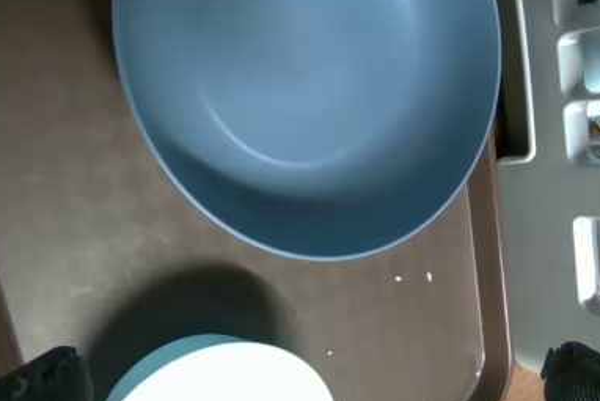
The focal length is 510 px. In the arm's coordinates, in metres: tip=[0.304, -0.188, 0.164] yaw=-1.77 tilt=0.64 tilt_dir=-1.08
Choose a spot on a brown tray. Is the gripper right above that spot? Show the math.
Brown tray: pixel (91, 263)
Going straight down, the gripper lands at: (133, 239)
Gap right in the image ≈ -0.018 m
Gap up in the image ≈ -0.010 m
Image right, in the arm's axes = (cos(yaw), sin(yaw)) = (cos(-1.77), sin(-1.77)) = (-0.198, -0.980)
Image up, in the arm's axes = (-sin(yaw), cos(yaw)) = (0.980, -0.198)
Move = gap right × image right + gap up × image up = -0.018 × (-0.198, -0.980) + (-0.010) × (0.980, -0.198) = (-0.006, 0.020) m
Target = tip + move = (0.304, -0.188) + (-0.006, 0.020) = (0.298, -0.168) m
Length of the move = √((-0.006)² + 0.020²) = 0.021 m
Lined up (within 0.02 m)? 0.021 ≥ 0.02, so no
